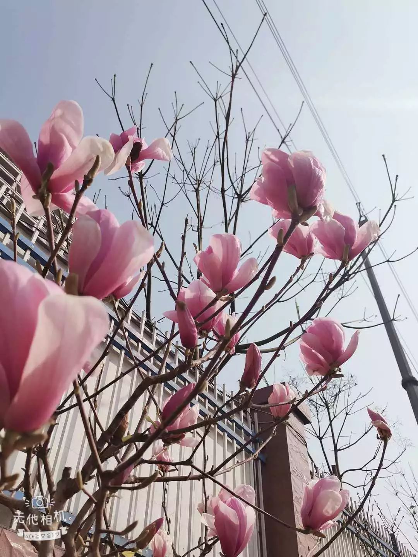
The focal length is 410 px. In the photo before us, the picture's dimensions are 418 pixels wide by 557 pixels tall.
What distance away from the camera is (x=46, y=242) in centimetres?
205

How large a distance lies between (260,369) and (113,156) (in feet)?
1.65

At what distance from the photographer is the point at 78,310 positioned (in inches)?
13.1

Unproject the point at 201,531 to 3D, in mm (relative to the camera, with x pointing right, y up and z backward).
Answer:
(-42, -1347, -2178)

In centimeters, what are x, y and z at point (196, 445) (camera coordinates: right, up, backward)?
(-3, -43, -104)

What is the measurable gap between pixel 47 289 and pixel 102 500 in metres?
0.29

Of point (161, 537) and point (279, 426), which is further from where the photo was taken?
point (279, 426)

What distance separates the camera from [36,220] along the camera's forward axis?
1990 mm

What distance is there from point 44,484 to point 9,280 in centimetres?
151

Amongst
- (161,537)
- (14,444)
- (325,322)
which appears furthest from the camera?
(161,537)

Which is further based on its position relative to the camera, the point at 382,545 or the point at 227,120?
the point at 382,545

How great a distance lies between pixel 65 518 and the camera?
58.6 inches

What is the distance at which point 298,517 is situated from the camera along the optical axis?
9.16 feet

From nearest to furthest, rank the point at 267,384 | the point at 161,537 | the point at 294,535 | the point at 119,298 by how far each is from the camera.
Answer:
the point at 119,298, the point at 161,537, the point at 267,384, the point at 294,535

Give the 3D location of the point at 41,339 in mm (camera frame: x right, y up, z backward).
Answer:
(-135, -49, -329)

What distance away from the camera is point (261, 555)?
8.76 feet

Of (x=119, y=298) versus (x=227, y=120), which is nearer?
(x=119, y=298)

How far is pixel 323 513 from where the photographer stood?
0.97 meters

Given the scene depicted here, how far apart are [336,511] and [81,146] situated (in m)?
0.97

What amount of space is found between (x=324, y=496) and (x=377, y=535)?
4.87 meters

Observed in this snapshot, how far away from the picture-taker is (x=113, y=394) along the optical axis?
2.05 metres

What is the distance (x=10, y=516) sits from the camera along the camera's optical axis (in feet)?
4.36

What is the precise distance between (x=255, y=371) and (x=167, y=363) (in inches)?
69.7
